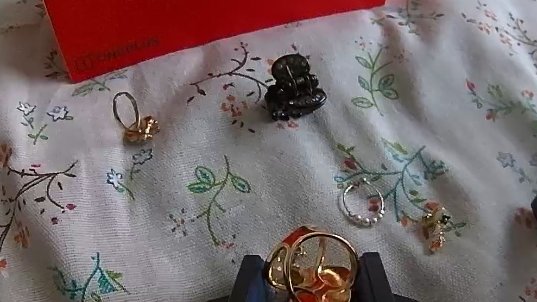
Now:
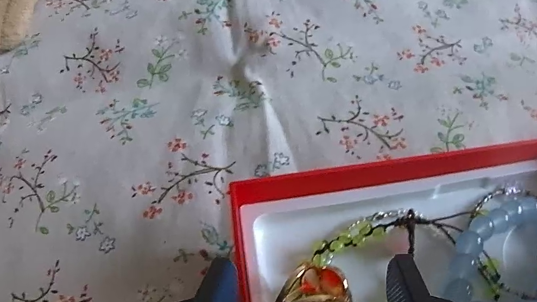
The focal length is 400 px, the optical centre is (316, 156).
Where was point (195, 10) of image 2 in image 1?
out of view
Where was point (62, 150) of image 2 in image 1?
out of view
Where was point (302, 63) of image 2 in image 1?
out of view
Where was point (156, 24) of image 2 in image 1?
out of view
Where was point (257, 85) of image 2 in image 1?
out of view
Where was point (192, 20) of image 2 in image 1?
out of view
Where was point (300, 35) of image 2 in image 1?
out of view
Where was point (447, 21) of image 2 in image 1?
out of view
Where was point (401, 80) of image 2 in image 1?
out of view
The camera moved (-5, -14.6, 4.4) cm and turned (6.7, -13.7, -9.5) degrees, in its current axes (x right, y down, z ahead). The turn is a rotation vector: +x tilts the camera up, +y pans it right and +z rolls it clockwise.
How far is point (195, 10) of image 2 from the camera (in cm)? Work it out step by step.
Same point in image 1: out of view, so can't triangulate
Depth by eye ≈ 29.2 cm
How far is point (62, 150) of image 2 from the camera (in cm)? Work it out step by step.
Same point in image 1: out of view, so can't triangulate
Depth by eye ≈ 22.4 cm
